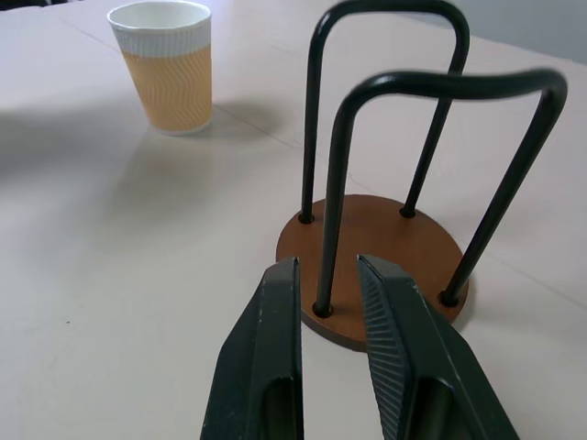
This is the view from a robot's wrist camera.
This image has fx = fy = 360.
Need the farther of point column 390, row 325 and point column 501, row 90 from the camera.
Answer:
I'd go with point column 501, row 90.
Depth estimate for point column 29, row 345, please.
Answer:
175 millimeters from the camera.
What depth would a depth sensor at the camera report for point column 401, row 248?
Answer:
Close to 216 millimeters.
